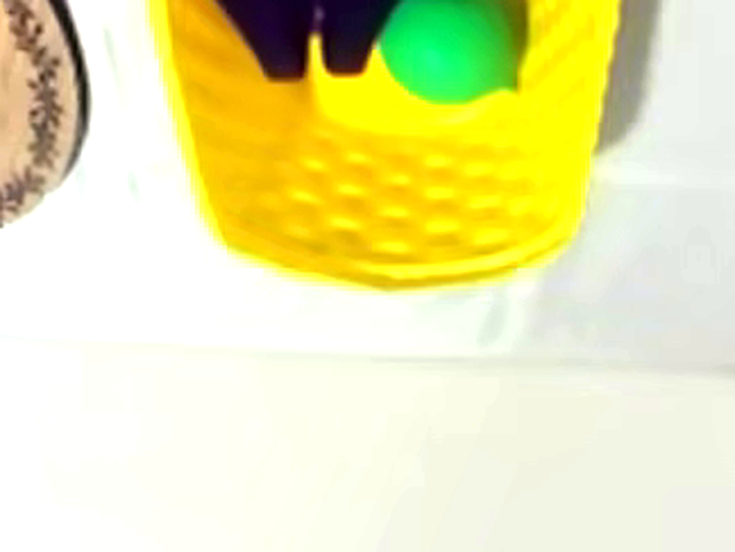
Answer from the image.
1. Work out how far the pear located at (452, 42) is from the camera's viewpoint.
Roughly 40.7 cm.
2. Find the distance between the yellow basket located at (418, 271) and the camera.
Roughly 46.5 cm.
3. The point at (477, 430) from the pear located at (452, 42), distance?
Roughly 35.5 cm.
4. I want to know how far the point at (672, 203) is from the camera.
Roughly 56.0 cm.
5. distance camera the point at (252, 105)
Roughly 45.1 cm.
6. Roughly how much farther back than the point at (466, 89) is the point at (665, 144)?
Roughly 10.1 cm.
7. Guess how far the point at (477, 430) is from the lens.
Roughly 67.4 cm.
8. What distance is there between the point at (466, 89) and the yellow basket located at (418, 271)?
Roughly 10.1 cm.
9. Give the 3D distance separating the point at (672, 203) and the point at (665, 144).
Roughly 5.4 cm.
